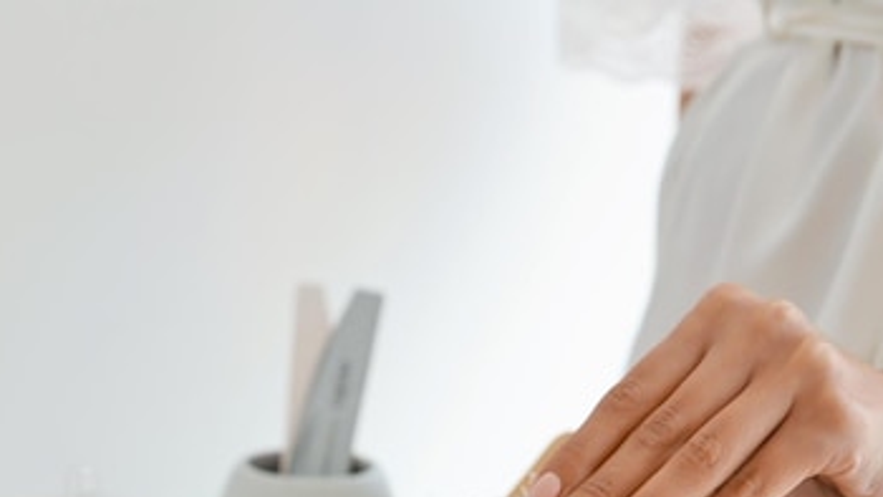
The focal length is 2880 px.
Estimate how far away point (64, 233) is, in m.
1.532
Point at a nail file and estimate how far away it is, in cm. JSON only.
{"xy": [306, 356], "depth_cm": 149.1}
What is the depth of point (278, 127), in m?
1.595
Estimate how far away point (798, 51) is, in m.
1.339
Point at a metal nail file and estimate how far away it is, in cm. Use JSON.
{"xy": [336, 392], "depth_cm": 146.9}
